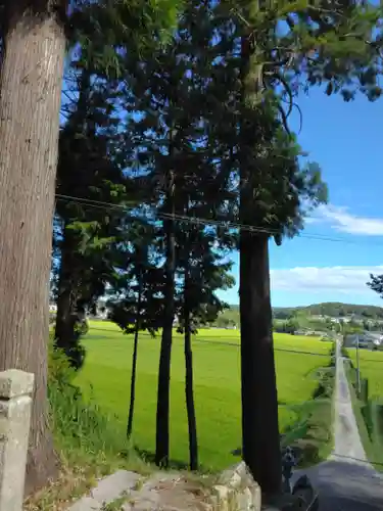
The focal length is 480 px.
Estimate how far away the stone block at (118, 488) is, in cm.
353.5
